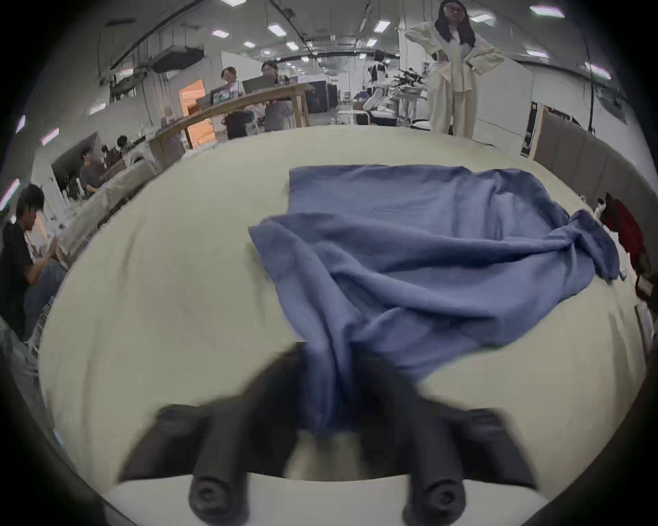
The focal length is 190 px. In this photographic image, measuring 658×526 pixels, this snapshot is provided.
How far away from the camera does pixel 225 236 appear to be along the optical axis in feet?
0.731

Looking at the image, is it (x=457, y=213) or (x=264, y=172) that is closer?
(x=457, y=213)

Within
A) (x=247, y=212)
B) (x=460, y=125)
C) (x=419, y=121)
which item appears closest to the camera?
(x=247, y=212)

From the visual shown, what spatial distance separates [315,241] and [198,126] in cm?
742.9

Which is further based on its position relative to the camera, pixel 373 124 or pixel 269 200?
pixel 373 124

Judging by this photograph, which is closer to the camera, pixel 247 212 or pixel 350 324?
pixel 350 324

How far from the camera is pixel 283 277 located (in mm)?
161

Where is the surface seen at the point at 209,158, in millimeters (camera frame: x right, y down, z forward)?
(-463, -404, 588)

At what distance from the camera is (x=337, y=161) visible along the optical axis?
375 millimetres

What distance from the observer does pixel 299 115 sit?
1.278 metres

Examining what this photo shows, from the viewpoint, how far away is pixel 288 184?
0.306m

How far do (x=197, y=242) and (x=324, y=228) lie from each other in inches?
6.93

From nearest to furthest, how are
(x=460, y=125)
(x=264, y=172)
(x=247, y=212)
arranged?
(x=247, y=212) → (x=264, y=172) → (x=460, y=125)

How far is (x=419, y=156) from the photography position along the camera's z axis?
1.321ft

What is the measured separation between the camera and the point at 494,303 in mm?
119

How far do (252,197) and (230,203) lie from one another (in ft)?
0.124

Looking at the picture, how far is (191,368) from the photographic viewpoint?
114 mm

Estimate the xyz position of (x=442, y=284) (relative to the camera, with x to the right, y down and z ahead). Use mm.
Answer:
(94, 17, 144)

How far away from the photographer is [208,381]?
109 millimetres

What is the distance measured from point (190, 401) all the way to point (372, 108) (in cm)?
389.2

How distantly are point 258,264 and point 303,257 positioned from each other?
0.176 feet

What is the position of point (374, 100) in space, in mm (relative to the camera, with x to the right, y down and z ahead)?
(757, -2752, 2477)

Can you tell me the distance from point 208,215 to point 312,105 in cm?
781.5
